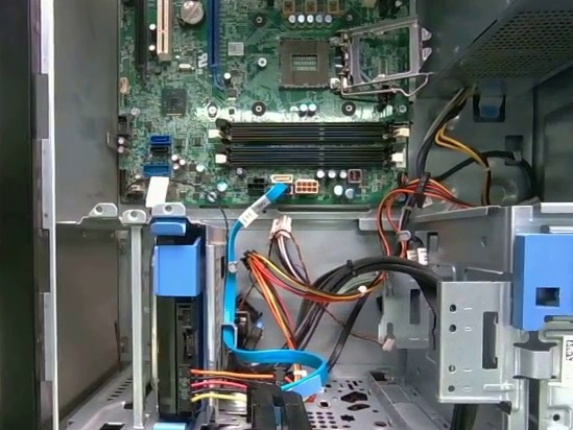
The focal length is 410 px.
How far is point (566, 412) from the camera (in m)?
0.20
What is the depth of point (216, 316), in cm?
23.2
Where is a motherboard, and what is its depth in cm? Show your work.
Location: (241, 102)
Opposite edges: (119, 100), (408, 100)
Size in the image = 408 - 119 = 289 px
Real size ≈ 24.3 cm
Depth = focal length * real size / size in the image = 410 * 24.3 / 289 = 34.5 cm
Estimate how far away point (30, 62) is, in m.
0.20
